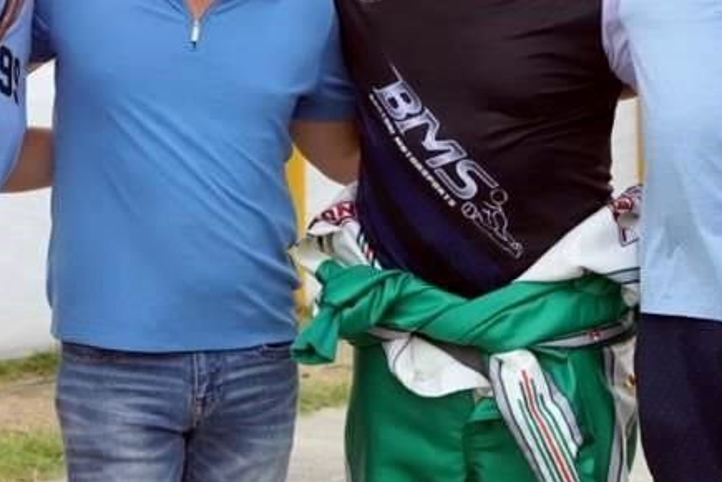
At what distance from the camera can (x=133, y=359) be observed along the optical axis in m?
4.39

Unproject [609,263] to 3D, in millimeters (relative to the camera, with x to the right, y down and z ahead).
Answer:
(458, 41, 4396)

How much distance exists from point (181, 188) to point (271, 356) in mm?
382

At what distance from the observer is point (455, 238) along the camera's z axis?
4.42 m

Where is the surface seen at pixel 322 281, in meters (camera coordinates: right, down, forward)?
(-0.07, 0.08, 4.51)

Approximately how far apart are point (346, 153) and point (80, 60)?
1.99 ft

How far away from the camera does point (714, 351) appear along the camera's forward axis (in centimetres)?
433

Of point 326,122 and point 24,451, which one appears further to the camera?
point 24,451

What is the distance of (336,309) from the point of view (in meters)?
4.43

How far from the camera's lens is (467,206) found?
4.38m

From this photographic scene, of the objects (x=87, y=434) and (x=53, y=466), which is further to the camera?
(x=53, y=466)

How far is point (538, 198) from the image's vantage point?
4.39 m

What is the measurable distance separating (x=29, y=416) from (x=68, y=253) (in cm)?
467

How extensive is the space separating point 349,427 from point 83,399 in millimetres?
554

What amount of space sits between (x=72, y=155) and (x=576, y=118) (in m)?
0.94

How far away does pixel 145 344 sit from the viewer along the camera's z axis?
172 inches

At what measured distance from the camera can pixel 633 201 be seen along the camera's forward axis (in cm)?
448

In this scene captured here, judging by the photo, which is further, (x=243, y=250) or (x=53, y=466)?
(x=53, y=466)

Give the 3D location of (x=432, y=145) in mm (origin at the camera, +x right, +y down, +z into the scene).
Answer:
(131, -176, 4377)

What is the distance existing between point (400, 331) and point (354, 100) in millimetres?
471

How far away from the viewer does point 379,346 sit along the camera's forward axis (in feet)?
14.8
